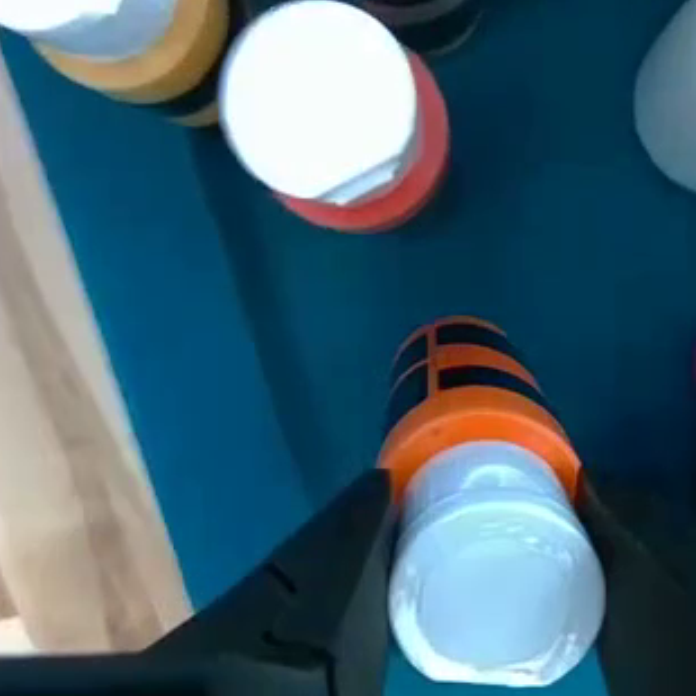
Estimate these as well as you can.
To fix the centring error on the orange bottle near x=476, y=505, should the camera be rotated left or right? Right
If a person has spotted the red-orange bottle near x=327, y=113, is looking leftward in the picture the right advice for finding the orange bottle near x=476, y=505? No
